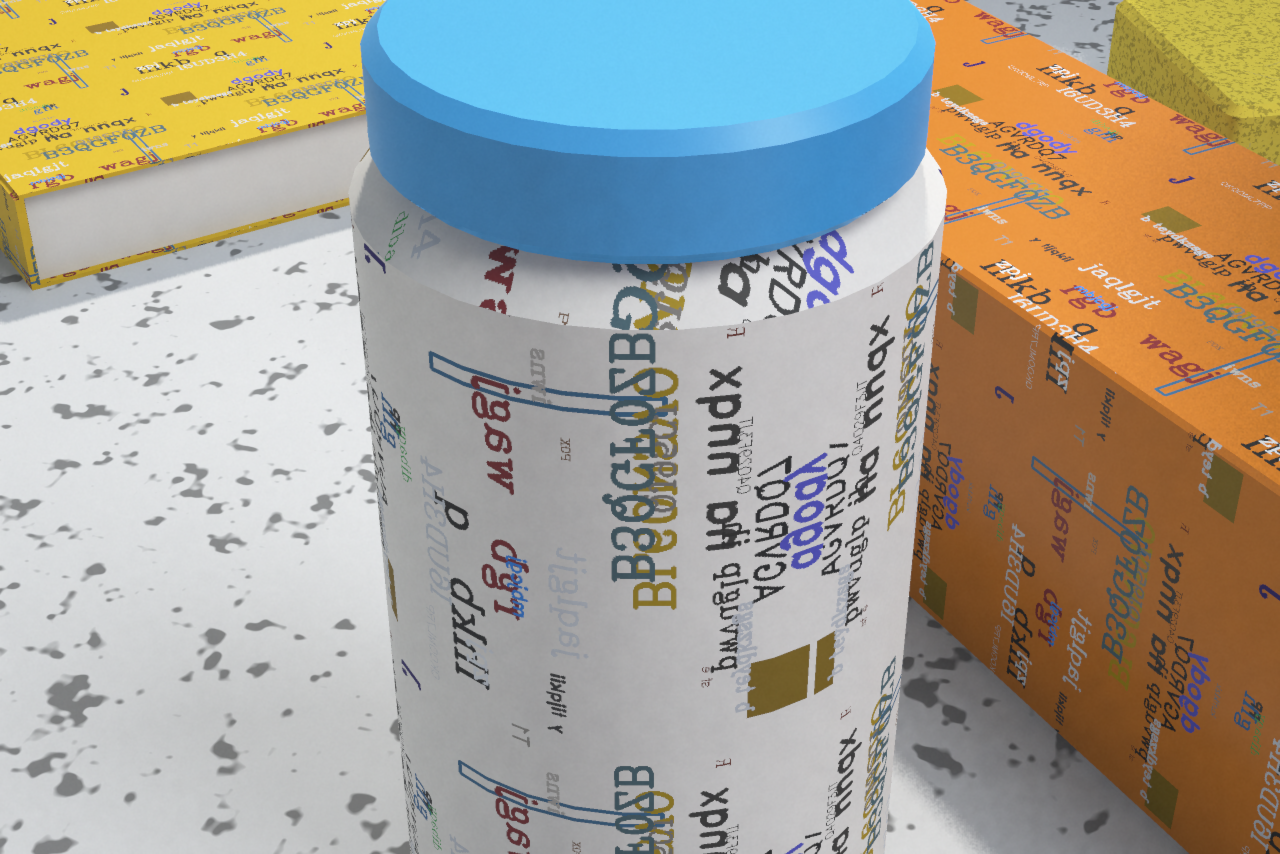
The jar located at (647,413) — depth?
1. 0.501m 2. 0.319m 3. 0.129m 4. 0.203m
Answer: 4
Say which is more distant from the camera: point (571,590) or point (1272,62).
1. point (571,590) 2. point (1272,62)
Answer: 2
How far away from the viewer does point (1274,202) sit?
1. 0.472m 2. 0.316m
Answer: 2
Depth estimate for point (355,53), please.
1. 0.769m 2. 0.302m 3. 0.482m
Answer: 3
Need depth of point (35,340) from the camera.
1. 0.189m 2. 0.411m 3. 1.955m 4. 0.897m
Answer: 2
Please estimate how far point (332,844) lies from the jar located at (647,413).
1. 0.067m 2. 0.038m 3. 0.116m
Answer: 3
